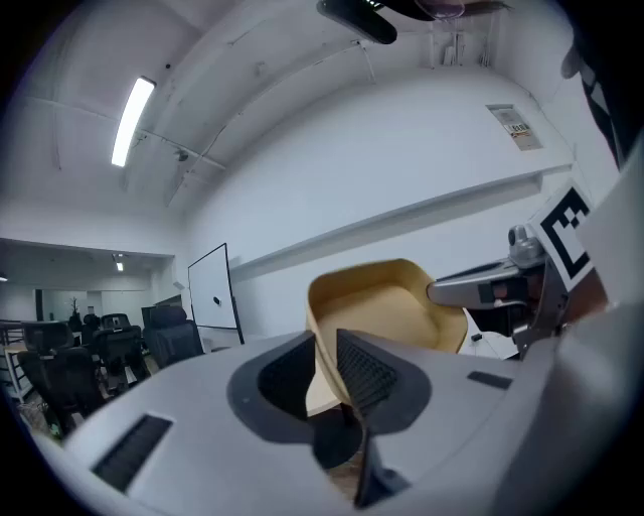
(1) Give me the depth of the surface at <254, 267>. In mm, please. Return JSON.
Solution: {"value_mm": 1693}
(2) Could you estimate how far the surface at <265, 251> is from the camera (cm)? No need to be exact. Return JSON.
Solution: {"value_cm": 144}
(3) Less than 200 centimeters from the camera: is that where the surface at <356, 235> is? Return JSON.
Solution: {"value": true}
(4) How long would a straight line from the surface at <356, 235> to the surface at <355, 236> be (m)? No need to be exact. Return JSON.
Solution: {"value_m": 0.01}
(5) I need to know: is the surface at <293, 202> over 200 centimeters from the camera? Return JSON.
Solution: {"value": false}
